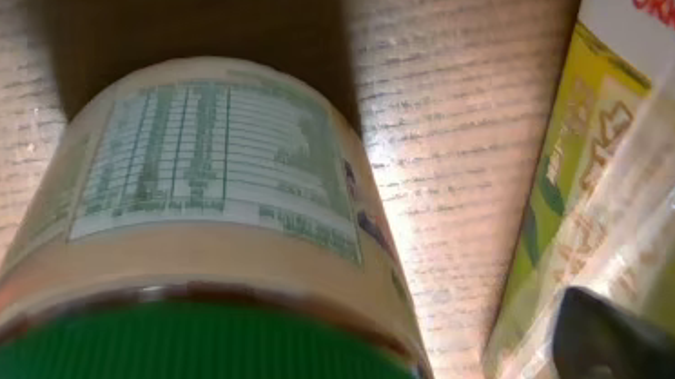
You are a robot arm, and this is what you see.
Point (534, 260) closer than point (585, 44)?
nope
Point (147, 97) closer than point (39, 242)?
nope
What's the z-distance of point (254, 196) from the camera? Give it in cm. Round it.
8 cm
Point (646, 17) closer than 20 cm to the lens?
yep
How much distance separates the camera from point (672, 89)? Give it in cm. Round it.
9 cm
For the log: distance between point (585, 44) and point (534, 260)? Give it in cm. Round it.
5 cm
